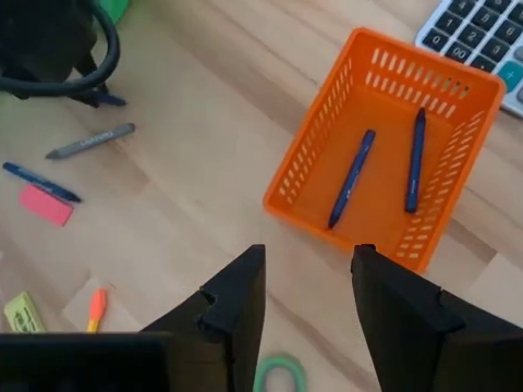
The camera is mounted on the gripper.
Q1. Which way should you move, and how far in each direction, so you point directly at the calculator @ <519, 49>, in inches? Roughly is fine.
A1. Right by 7 inches and up by 3 inches

Q2. Distance the end effector must still advance to draw even with the calculator @ <519, 49>, in inches? Roughly is fine.
A2. 8 inches

